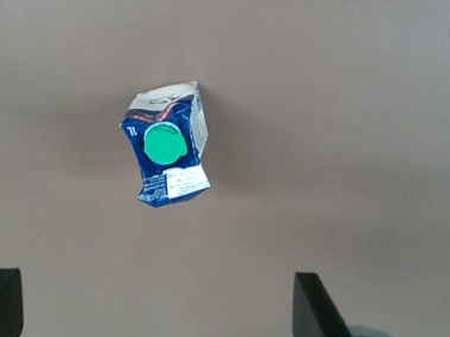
Need the vertical delta between the gripper's pointing axis and the round green cap at (164, 140) in tool coordinates. Tell me briefly.
About 16mm up.
If we only count the gripper's forward direction, how far is the round green cap at (164, 140) from the fingertips? Tell me briefly.
Still 207mm.
